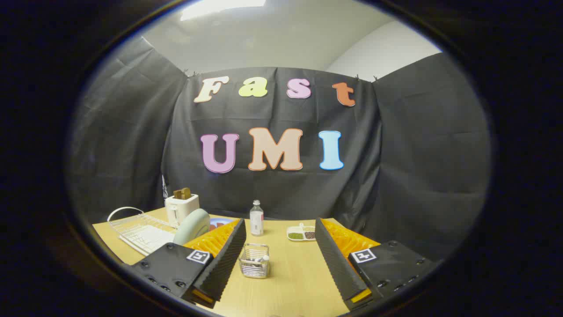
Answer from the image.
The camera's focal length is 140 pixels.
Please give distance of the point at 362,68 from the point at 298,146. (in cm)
About 139.4 cm, straight-line.

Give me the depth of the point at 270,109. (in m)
Looks like 1.005 m.

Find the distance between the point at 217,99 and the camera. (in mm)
975 mm, roughly.

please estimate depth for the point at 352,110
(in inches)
It's about 39.9 in away.

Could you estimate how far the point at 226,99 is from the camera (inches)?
Maybe 38.7 in.

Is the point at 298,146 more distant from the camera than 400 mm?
yes

